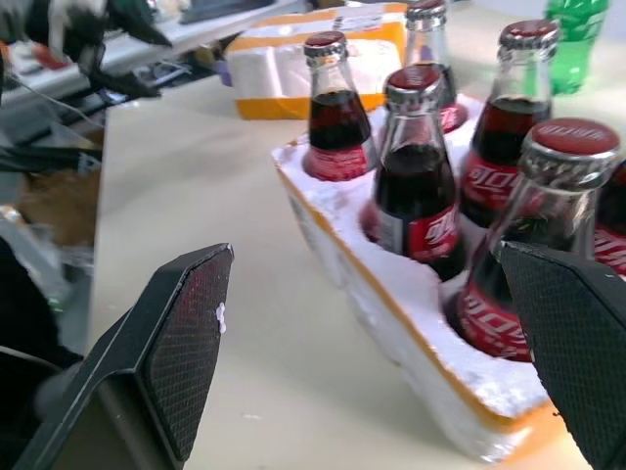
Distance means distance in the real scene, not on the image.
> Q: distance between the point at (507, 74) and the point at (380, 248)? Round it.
The distance is about 4in.
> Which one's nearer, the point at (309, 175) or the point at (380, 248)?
Pretty sure it's the point at (380, 248).
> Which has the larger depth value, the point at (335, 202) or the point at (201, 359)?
the point at (335, 202)
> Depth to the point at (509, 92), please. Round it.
Close to 8in.
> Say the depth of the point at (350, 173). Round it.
The camera is 10in from the point at (350, 173).
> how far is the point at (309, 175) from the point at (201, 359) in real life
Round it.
Straight line: 8in.
